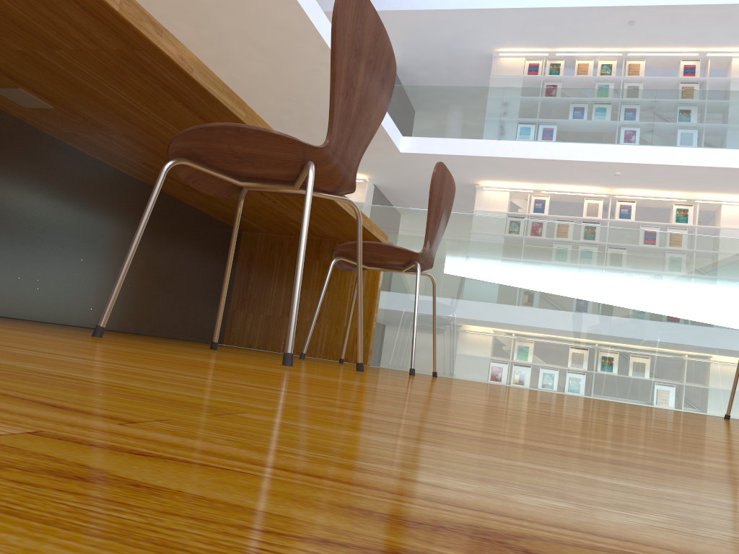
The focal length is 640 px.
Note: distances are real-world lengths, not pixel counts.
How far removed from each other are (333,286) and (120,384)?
2.67 meters

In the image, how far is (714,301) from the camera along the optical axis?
8.99 ft

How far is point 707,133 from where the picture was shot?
24.6 ft

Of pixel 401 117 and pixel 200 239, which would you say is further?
pixel 401 117

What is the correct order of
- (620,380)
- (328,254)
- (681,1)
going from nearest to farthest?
(620,380) < (328,254) < (681,1)

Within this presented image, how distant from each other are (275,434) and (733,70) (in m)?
10.1

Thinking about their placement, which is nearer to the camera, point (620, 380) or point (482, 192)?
point (620, 380)

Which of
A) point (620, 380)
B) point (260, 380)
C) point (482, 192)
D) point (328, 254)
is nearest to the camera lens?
point (260, 380)

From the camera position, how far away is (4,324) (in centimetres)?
109

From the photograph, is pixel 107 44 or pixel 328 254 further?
pixel 328 254

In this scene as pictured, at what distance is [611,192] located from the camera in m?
8.76

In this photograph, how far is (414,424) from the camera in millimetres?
303

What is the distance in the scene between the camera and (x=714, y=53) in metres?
8.58

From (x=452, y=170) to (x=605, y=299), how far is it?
618 centimetres

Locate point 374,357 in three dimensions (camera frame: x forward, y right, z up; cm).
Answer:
(298, 2, -37)

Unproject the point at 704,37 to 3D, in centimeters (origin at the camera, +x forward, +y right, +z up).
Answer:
(832, 436, 312)

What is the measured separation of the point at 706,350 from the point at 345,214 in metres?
1.64

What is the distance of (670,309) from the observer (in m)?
2.77

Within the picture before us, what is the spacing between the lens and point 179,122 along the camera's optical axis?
5.39 feet

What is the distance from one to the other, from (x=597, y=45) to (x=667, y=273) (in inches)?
281

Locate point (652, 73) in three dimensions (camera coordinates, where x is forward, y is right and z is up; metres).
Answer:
(11.03, 4.87, 3.51)

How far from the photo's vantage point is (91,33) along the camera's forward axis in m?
1.21

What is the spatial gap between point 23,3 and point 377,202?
30.2 feet
